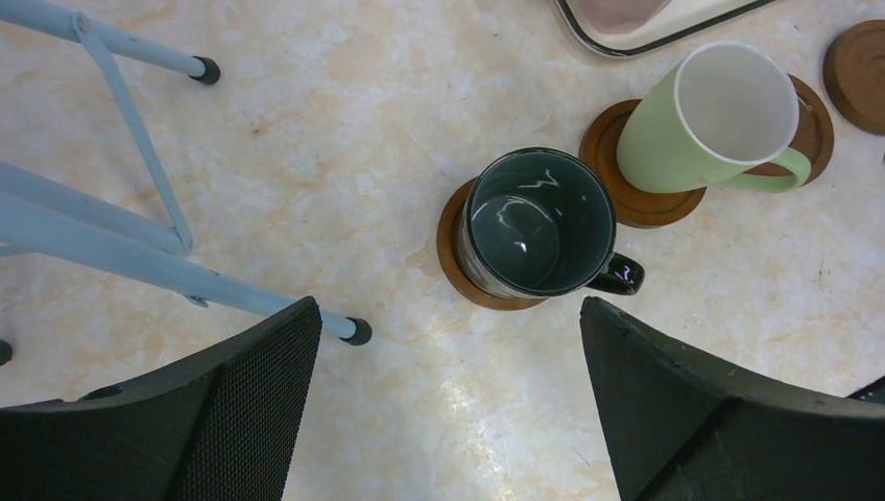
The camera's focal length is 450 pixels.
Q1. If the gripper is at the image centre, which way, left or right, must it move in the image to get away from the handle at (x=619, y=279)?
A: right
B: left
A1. B

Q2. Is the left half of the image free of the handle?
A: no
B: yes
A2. B

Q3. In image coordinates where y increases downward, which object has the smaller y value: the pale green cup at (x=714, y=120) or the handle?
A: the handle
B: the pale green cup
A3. B

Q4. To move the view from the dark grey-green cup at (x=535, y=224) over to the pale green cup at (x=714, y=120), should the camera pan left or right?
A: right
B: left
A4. A

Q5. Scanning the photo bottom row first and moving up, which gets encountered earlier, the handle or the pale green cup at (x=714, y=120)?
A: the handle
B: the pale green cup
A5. A

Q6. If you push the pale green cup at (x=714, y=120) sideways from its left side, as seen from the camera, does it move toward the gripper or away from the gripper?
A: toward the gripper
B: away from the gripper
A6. B

